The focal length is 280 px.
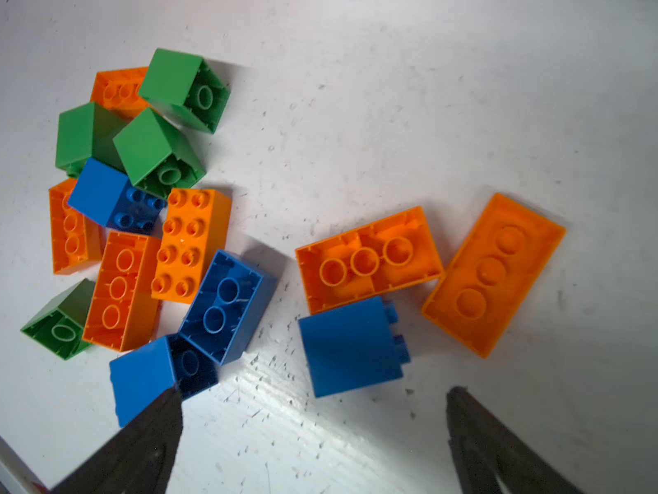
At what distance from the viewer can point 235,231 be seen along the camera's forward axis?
173 mm

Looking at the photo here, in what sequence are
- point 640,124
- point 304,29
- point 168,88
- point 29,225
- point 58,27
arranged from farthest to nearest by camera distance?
point 58,27, point 29,225, point 304,29, point 168,88, point 640,124

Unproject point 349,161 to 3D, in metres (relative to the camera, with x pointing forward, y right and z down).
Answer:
(0.164, 0.012, -0.047)

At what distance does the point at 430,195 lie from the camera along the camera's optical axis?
152mm

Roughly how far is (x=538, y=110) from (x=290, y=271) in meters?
0.154

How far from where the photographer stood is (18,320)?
0.201 m

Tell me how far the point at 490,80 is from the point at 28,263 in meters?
0.345

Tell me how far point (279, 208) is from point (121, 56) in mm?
201

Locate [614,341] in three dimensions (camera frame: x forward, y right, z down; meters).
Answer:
(0.127, 0.124, 0.038)

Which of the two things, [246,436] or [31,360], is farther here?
[31,360]

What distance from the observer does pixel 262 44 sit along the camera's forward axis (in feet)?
0.630

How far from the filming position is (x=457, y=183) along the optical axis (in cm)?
15.0

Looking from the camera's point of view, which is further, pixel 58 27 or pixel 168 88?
pixel 58 27

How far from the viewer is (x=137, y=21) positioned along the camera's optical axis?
0.224 m

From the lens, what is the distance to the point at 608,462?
12.1 cm

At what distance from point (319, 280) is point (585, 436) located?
130mm

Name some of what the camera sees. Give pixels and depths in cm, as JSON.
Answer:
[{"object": "upturned orange", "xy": [368, 256], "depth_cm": 13.9}, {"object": "blue brick", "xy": [348, 346], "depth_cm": 12.0}]

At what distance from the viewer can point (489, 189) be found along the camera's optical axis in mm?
147
